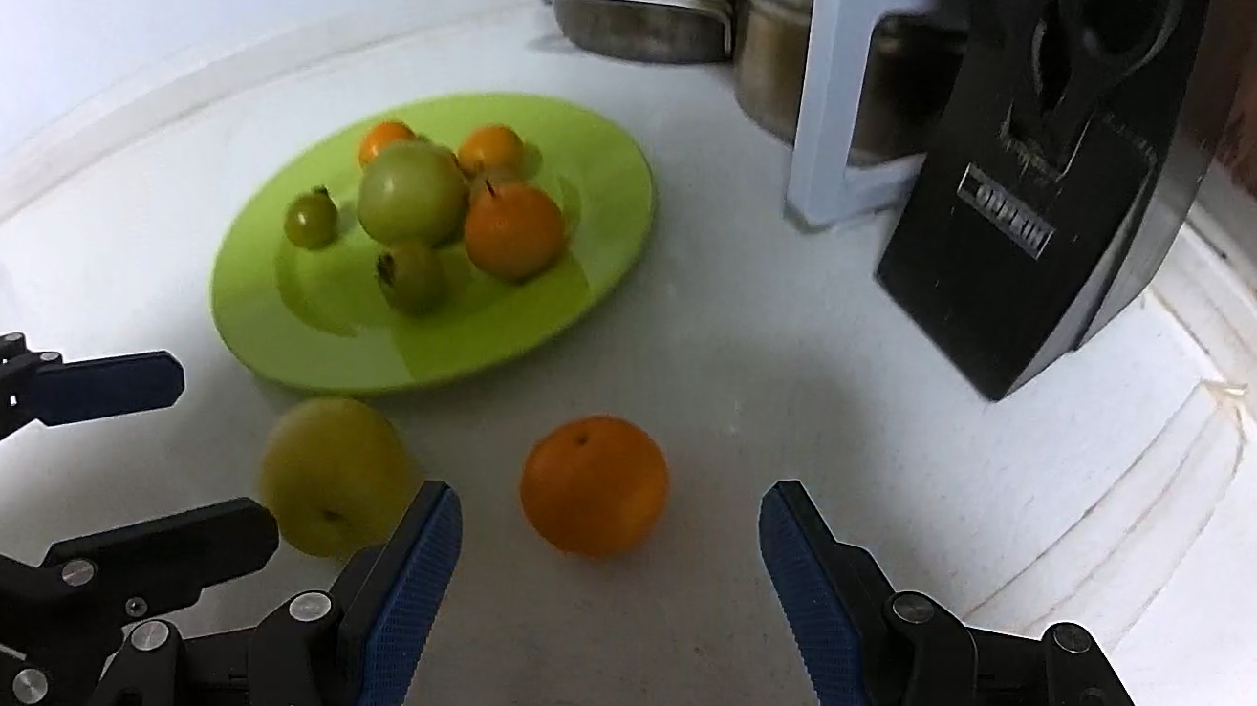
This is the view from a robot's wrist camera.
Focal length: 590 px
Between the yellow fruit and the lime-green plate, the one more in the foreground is the yellow fruit.
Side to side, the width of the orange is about 0.041 metres.
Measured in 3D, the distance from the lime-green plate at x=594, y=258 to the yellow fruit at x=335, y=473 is 0.132 metres.
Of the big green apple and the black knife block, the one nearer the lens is the black knife block.
